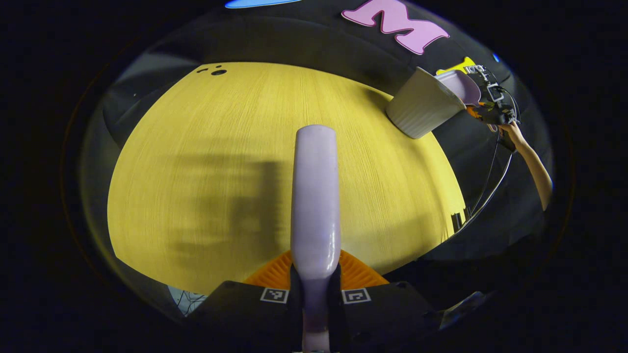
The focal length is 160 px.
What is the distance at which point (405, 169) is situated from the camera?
336mm

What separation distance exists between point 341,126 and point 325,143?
22.0 centimetres

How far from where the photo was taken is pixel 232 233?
0.17 m

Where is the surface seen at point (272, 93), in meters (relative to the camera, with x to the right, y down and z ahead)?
(-0.098, -0.232, 0.310)

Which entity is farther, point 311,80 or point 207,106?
point 311,80

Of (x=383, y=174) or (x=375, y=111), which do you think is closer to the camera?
(x=383, y=174)

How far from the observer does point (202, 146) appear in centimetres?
20.6

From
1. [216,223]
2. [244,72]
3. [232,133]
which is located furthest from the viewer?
[244,72]

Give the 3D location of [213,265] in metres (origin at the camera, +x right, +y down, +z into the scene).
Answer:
(-0.130, 0.127, 0.143)

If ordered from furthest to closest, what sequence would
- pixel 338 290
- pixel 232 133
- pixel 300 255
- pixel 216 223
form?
pixel 232 133
pixel 216 223
pixel 300 255
pixel 338 290

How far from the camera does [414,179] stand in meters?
0.33

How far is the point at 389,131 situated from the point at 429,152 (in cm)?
20.4

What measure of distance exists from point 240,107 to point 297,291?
1.124ft

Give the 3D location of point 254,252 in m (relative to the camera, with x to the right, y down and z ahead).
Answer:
(-0.075, 0.106, 0.171)

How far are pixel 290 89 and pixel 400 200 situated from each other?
392 millimetres

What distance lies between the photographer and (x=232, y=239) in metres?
0.17

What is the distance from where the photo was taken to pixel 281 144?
0.832 feet

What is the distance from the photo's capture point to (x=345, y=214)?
0.766ft

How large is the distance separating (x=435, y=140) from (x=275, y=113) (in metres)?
0.66

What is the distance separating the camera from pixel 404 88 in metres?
0.34

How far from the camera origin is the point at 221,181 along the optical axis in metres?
0.20

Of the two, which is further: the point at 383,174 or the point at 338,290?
the point at 383,174

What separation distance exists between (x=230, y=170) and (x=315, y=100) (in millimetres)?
276
